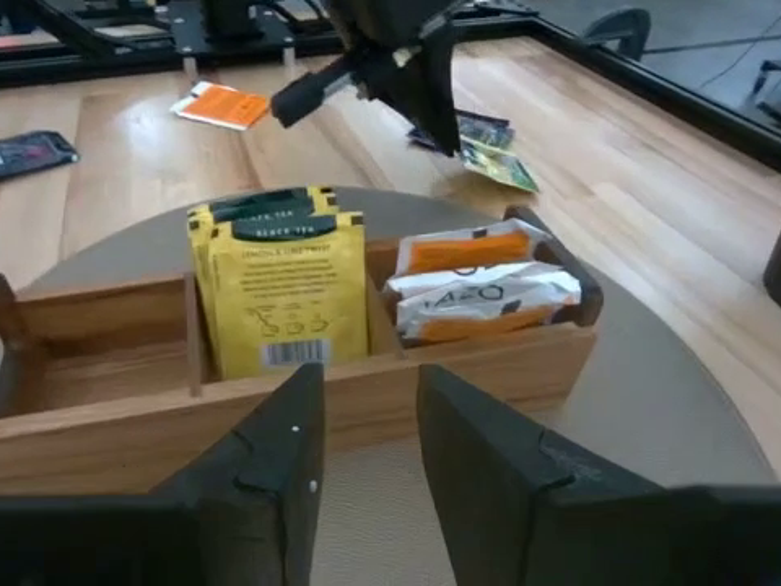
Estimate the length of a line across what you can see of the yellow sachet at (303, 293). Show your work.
True size ≈ 6.4 cm
Edges: (216, 301), (366, 288)
Apparent size = √((366 - 216)² + (301 - 288)²) = 151 px
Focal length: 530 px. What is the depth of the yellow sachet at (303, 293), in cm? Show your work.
Depth = focal length · true size / apparent size = 530 · 6.4 / 151 = 22.5 cm
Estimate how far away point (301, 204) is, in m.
0.23
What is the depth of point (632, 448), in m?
0.23
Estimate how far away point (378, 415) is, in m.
0.21
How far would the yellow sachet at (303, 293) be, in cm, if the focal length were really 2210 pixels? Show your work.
Depth = focal length · true size / apparent size = 2210 · 6.4 / 151 = 93.7 cm
